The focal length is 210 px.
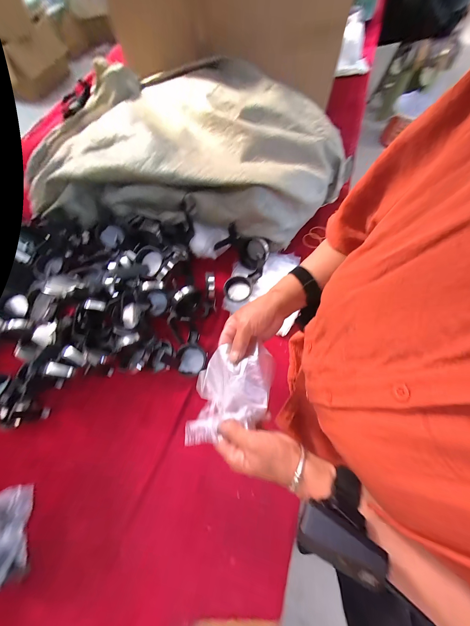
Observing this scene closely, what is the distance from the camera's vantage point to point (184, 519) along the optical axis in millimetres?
377

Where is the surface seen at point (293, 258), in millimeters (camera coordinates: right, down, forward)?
(156, -144, 568)

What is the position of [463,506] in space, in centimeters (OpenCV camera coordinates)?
(13.8, 11.7, 12.9)

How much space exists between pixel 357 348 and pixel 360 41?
1.28m

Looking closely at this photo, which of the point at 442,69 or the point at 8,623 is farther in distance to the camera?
the point at 442,69

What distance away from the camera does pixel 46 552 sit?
1.210 feet

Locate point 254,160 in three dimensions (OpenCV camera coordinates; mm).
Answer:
(46, -369, 519)

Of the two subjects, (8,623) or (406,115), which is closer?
(8,623)

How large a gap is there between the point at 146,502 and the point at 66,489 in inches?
6.11

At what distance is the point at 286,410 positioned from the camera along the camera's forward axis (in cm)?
40.6

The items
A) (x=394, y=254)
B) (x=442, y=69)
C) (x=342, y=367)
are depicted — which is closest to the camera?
(x=394, y=254)

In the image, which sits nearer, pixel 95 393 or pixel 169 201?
pixel 95 393

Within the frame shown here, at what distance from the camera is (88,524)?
384 mm

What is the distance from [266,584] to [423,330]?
0.48 metres

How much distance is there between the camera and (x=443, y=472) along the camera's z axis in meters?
0.14

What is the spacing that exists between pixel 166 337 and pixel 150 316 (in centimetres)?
5.7

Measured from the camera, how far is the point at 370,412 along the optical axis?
0.18 metres

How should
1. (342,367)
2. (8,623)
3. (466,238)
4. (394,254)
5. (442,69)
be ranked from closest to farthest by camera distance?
(466,238) < (394,254) < (342,367) < (8,623) < (442,69)

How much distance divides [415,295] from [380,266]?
0.04m

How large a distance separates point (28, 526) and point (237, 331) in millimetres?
517

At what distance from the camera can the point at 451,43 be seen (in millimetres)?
1195

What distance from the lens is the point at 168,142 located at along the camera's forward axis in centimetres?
51.7

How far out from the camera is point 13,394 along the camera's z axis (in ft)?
1.49
